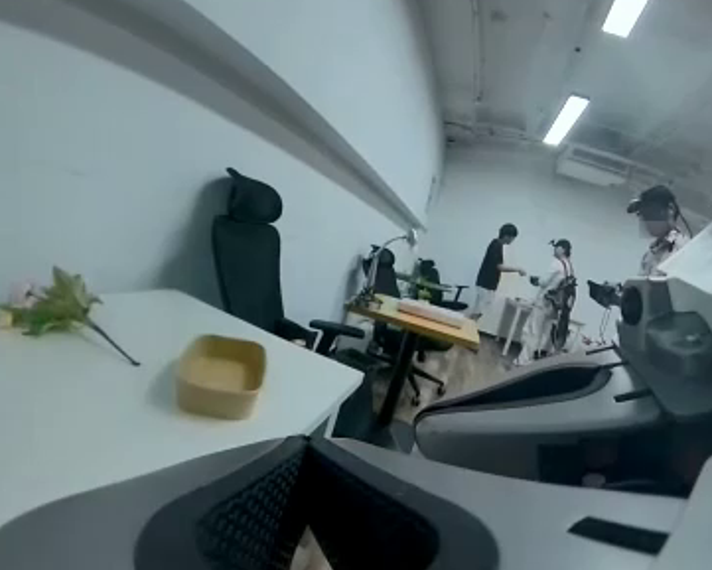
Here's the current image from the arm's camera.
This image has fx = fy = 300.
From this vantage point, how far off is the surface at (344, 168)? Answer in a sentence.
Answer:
From where the picture was taken, the surface at (344, 168) is about 1.784m away.
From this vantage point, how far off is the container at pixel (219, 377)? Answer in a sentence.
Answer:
From where the picture was taken, the container at pixel (219, 377) is about 0.409m away.
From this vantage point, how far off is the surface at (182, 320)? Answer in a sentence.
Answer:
From where the picture was taken, the surface at (182, 320) is about 0.584m away.
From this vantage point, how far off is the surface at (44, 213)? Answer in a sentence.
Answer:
From where the picture was taken, the surface at (44, 213) is about 0.436m away.
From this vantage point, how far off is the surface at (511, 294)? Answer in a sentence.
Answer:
From where the picture was taken, the surface at (511, 294) is about 4.313m away.
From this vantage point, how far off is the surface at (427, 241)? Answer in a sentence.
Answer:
From where the picture was taken, the surface at (427, 241) is about 4.668m away.
